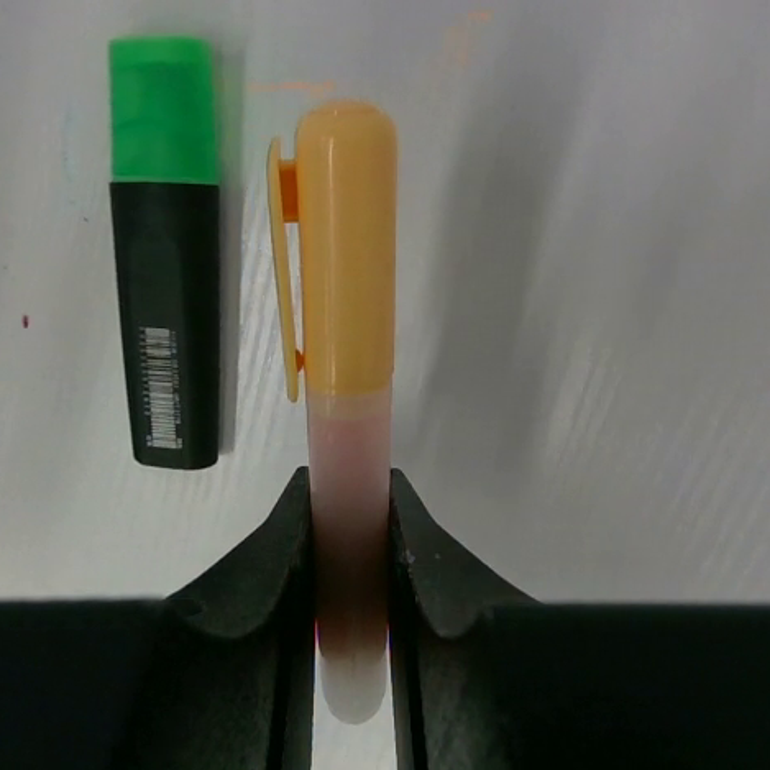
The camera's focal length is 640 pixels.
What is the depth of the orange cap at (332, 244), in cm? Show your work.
Physical size ≈ 4.2 cm
Endpoints: (332, 102), (332, 394)
Apparent size = 394 - 102 = 292 px
Depth = focal length × physical size / apparent size = 640 × 4.2 / 292 = 9.2 cm
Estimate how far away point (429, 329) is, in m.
0.162
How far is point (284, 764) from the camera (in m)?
0.072
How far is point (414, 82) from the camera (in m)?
0.151
